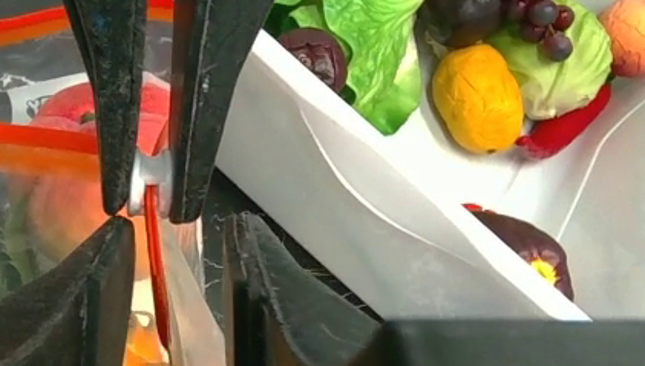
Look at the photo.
depth of pixel <506, 34> relative to pixel <285, 216>, how much more
Round it.
0.13 m.
how far away is pixel <506, 34> from pixel <311, 288>
Round it.
0.49 m.
Quick one: depth of pixel <383, 0>? Round it.
0.46 m.
From the camera, how far is pixel <604, 268>? Round it.
0.43 m.
I'd like to know which is nearer the camera: pixel <311, 288> or pixel <238, 66>.
Pixel <311, 288>.
How much distance separates the camera from pixel <54, 317>? Round it.
0.08 m.
